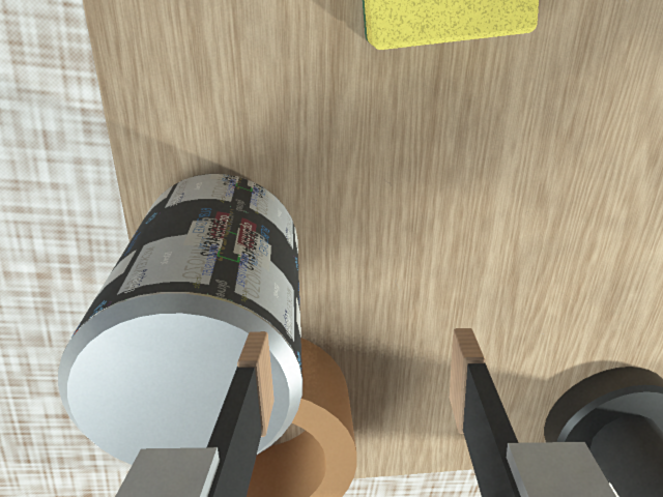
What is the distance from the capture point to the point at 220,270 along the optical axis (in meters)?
0.161

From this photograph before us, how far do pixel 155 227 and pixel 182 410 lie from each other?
6.9cm

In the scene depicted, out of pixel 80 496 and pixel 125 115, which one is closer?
pixel 125 115

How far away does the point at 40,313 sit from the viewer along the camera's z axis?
0.881ft

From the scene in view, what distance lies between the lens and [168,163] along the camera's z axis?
23.6 centimetres

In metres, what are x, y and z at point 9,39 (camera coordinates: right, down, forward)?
(-0.128, -0.083, 0.209)

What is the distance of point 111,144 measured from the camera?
0.231m

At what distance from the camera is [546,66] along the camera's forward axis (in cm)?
22.7

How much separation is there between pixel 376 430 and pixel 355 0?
25.1 cm

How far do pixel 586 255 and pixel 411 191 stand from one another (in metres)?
0.111

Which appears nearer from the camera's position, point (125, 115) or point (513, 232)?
point (125, 115)

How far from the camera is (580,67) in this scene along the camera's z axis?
0.228 meters

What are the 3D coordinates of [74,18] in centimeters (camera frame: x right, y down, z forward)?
(-10.2, -9.2, 20.7)

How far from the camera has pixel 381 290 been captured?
0.910 ft

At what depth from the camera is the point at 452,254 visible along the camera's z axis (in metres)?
0.270

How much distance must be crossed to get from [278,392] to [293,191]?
113mm

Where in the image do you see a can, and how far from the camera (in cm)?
(188, 320), 14.6 cm
